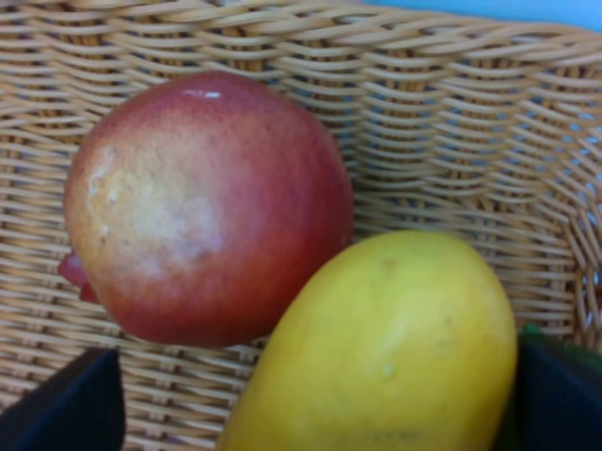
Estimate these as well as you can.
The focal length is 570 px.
Q: hey which is further back, the red pomegranate @ x=202, y=207 or the surface at x=51, y=366
A: the red pomegranate @ x=202, y=207
Q: Determine the distance from the surface at x=495, y=82 to the red pomegranate @ x=202, y=207.
A: 89mm
Q: What's the distance to the yellow mango @ x=386, y=348 from the camera position?
A: 104mm
Q: How far apart, point to point, are the yellow mango @ x=386, y=348 and the surface at x=270, y=83?
A: 94mm
Q: In three-dimensional space, how far apart are the surface at x=340, y=53 and the surface at x=182, y=197?
A: 60mm
Q: Find the distance between the surface at x=19, y=88 and the camera.
A: 185mm
Q: How far back from the lens is the surface at x=313, y=423?
A: 106mm
